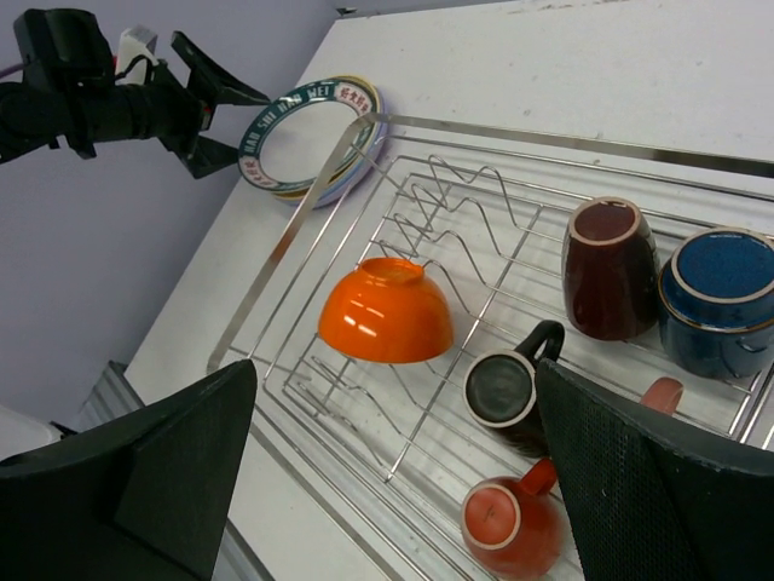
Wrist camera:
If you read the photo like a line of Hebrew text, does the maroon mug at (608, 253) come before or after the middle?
Before.
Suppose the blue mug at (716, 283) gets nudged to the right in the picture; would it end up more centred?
No.
